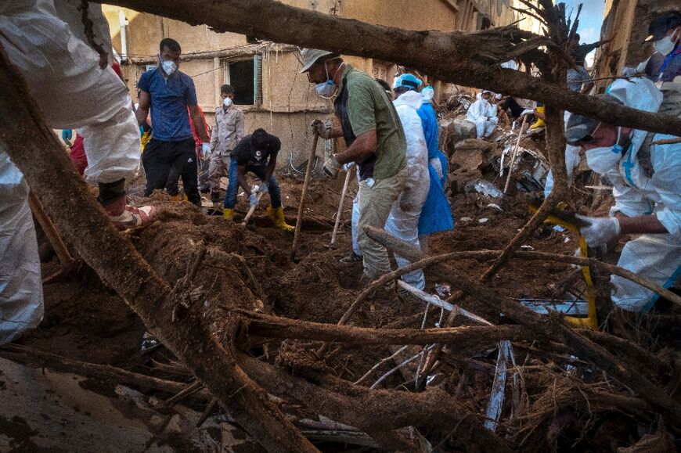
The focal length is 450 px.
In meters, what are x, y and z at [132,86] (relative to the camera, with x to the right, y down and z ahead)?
(-5.91, -3.99, 12.75)

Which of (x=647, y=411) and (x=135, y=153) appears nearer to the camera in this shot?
(x=647, y=411)

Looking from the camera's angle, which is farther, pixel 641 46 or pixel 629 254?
pixel 641 46

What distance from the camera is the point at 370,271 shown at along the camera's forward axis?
3924 millimetres

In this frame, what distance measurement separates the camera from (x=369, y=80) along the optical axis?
3.48 metres

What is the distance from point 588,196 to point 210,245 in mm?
5576

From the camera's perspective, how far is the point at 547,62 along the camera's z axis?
1454 millimetres

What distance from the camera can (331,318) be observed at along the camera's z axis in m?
3.18

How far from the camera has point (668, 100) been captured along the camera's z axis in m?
2.62

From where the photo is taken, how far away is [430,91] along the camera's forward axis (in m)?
5.47

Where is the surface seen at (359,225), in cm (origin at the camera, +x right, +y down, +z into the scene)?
(17, -1, 389)

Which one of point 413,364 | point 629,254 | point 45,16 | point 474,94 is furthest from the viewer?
point 474,94

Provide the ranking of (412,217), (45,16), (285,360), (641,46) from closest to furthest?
(285,360) < (45,16) < (412,217) < (641,46)

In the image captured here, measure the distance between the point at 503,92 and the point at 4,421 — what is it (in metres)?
2.17

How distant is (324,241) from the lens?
5875 millimetres

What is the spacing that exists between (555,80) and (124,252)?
1419 mm

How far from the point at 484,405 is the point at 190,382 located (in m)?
1.30

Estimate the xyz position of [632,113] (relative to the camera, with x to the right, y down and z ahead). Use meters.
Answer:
(0.98, -0.38, 1.50)

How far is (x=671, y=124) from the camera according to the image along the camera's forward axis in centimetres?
153

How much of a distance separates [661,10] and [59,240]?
6.46 metres

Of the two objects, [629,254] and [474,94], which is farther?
[474,94]

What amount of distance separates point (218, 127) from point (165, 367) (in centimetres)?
682

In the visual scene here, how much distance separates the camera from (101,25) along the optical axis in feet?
6.27
